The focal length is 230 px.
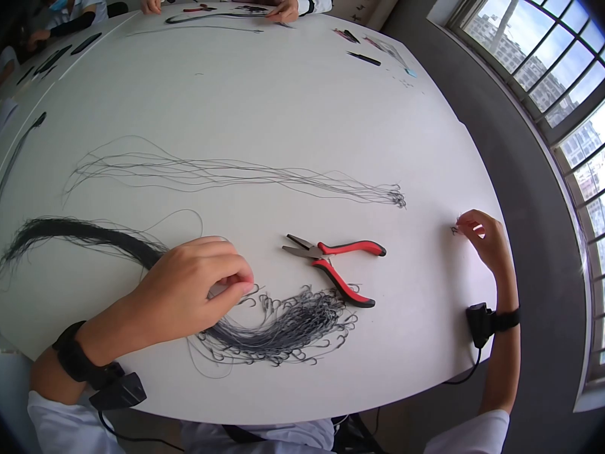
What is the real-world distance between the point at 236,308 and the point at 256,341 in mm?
38

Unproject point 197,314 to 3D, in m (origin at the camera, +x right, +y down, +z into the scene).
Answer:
(-0.080, 0.066, 0.155)

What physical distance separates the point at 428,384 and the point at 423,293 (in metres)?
0.134

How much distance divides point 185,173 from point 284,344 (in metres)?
0.224

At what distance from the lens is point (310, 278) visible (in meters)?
0.245

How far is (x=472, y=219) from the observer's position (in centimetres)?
30.8

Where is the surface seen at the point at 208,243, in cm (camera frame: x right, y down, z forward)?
(-8.3, 1.5, 19.3)

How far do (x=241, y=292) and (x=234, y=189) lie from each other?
4.73 inches

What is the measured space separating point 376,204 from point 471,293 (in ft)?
0.752

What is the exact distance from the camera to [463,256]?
0.323 meters

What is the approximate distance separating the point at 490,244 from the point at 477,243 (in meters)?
0.024

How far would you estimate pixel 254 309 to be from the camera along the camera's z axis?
0.219 metres

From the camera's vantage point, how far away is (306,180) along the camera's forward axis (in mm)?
292

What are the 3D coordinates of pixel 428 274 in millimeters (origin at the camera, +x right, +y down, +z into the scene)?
(179, 67, 291)

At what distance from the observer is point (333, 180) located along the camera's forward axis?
0.991 feet

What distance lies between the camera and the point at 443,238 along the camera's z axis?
0.325m

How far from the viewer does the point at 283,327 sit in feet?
0.715

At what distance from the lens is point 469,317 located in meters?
0.278
